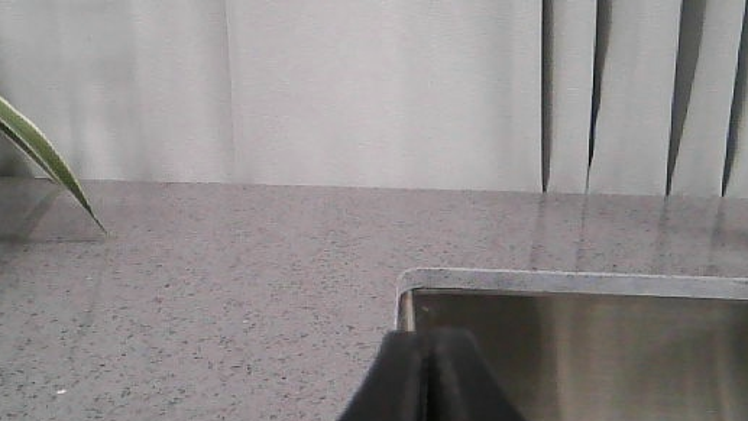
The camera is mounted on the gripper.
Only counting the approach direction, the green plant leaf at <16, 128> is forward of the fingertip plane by 345 mm.
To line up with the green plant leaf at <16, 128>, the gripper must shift left.
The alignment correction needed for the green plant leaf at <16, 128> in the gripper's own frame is 231 mm left and 61 mm down.
